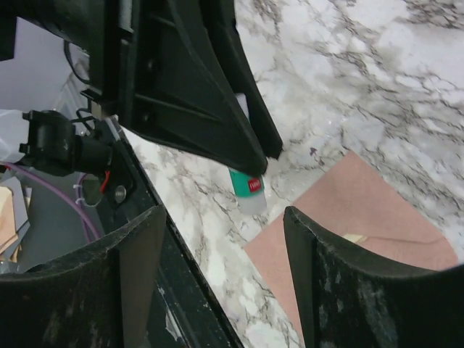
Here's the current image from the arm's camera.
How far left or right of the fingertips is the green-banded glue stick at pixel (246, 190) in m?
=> right 0.014 metres
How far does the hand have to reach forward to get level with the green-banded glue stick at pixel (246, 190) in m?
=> 0.023 metres
